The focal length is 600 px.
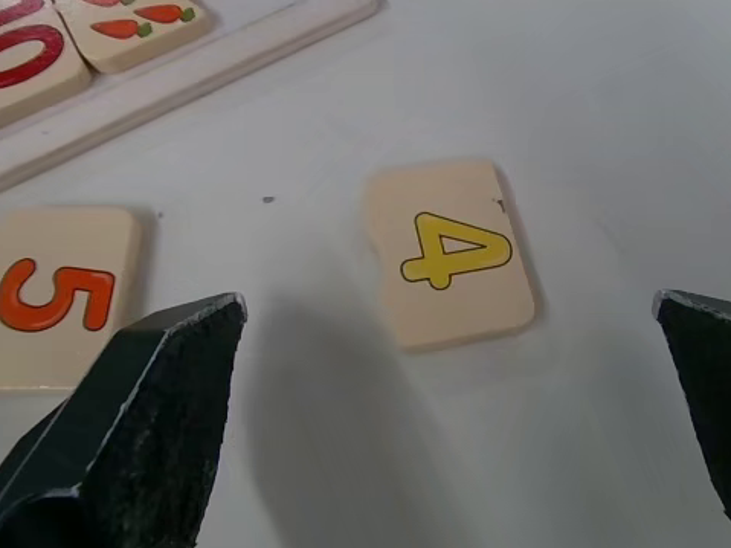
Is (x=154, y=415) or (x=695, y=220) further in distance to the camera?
(x=695, y=220)

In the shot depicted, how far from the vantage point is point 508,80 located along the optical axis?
0.130 meters

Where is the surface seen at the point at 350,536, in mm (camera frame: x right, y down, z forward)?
(-2, 42, 96)

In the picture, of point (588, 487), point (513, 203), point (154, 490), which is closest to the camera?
point (154, 490)

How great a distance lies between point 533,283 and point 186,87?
0.084m

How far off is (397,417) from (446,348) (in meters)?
0.015

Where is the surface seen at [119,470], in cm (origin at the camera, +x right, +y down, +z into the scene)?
(-2.5, 2.0, 6.1)

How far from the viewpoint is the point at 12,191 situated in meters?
0.126

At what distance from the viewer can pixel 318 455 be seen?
10.1cm

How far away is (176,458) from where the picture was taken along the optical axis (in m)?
0.074

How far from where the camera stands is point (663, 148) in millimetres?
121

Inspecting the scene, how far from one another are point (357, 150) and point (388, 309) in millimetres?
37

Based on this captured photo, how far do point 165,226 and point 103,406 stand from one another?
0.064 metres

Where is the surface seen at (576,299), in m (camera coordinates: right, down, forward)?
(0.039, 0.005, 0.109)

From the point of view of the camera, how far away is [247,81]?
13.4cm

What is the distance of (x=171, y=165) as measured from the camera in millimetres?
128

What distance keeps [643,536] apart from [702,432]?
0.020 m

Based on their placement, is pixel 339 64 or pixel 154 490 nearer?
pixel 154 490

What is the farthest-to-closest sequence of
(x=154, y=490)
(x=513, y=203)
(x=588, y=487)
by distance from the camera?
(x=513, y=203), (x=588, y=487), (x=154, y=490)

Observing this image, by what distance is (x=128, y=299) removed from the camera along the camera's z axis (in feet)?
0.373

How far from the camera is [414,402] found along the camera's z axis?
104 mm

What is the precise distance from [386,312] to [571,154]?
5.1 centimetres
